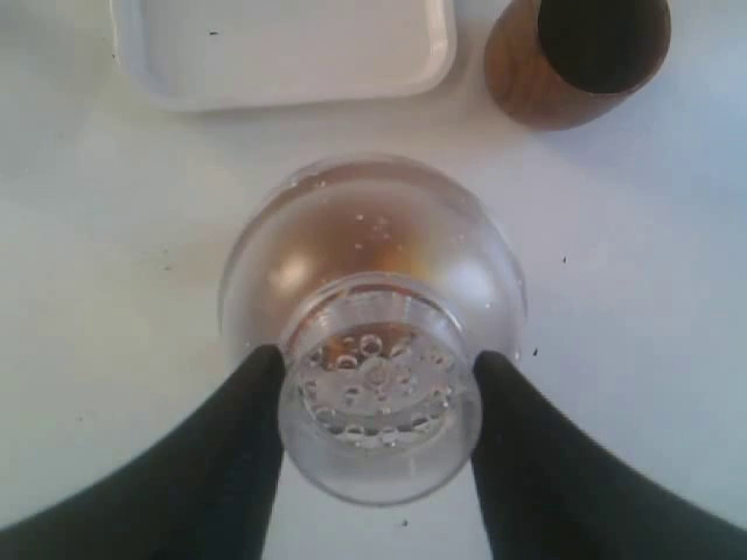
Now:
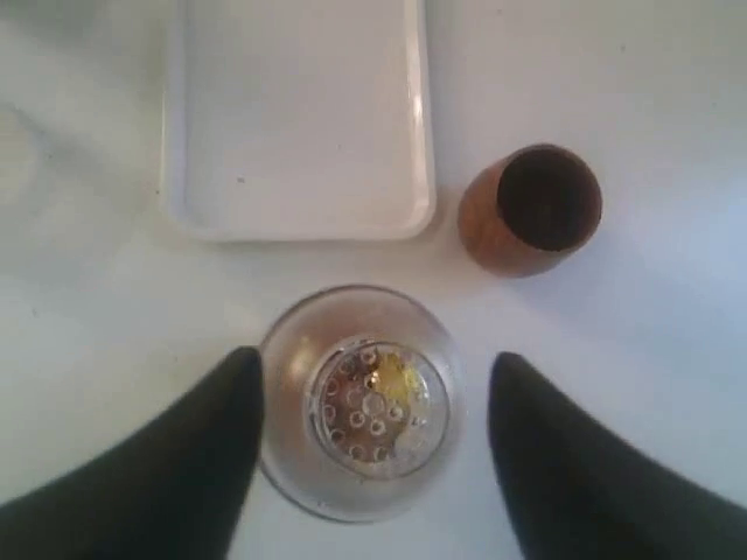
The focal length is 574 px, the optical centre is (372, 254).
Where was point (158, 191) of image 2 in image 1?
[113, 54]
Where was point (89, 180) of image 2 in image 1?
[28, 45]
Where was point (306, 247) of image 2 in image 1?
[302, 113]
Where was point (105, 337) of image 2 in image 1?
[82, 234]
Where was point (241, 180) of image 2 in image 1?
[212, 31]
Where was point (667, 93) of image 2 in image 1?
out of view
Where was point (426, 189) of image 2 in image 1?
[444, 26]
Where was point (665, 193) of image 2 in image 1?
[739, 10]
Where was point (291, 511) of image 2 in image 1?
hidden
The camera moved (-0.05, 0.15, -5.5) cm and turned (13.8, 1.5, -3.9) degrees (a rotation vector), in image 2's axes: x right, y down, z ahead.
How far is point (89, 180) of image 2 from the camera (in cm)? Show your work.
Same point in image 1: (28, 45)
Lens distortion: small
Corrected for the turn = (28, 45) rotated by (-13.8, -1.5, 3.9) degrees = (39, 168)
Disparity in x = 39 - 89 = -50 px
Pixels from centre = 39 - 372 = -333 px
Depth = (focal length · move right - pixels from centre · move ahead) / disparity = (574 · (-0.05) - (-333) · (-5.5)) / (-50) = (-28.7 - 1831.5) / (-50) = -1860.2 / (-50) = 37.2 cm
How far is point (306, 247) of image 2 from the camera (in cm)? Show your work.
Same point in image 1: (302, 113)
Lens distortion: small
Corrected for the turn = (302, 113) rotated by (-13.8, -1.5, 3.9) degrees = (294, 249)
Disparity in x = 294 - 306 = -12 px
Pixels from centre = 294 - 372 = -78 px
Depth = (focal length · move right - pixels from centre · move ahead) / disparity = (574 · (-0.05) - (-78) · (-5.5)) / (-12) = (-28.7 - 429) / (-12) = -457.7 / (-12) = 38.1 cm
